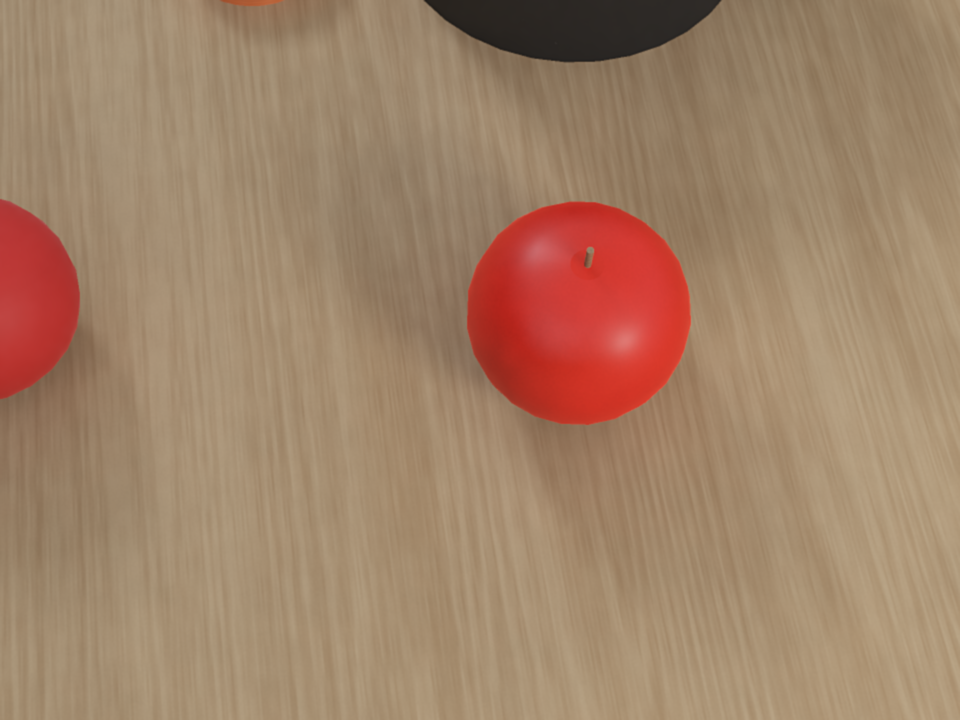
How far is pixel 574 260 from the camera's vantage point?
440mm

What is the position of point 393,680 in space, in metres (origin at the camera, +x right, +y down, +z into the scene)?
(-0.030, 0.112, 0.456)

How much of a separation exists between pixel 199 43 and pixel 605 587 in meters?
0.291

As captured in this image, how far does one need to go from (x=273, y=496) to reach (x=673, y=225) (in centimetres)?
19.4

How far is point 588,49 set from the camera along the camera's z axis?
21.88 inches

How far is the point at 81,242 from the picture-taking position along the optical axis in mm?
524

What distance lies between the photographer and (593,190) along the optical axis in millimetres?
538

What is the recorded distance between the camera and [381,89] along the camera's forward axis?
55.7 cm

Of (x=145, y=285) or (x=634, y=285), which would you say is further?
(x=145, y=285)

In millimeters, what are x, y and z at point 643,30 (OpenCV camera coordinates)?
(69, -139, 551)

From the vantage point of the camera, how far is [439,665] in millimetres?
459

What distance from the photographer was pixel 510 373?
45.1 cm

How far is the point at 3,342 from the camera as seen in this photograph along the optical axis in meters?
0.448

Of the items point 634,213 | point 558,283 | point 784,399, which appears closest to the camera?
point 558,283

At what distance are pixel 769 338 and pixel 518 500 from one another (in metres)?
0.120

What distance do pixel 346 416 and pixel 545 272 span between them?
105mm

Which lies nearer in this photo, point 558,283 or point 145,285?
point 558,283

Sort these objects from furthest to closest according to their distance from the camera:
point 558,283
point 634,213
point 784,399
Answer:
point 634,213 > point 784,399 > point 558,283

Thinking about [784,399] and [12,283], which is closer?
[12,283]

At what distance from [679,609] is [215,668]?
0.166 metres

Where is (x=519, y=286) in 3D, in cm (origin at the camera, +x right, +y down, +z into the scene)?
(1.3, -2.5, 44.2)

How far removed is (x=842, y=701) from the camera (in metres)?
0.456

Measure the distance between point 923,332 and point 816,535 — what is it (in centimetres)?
9.7
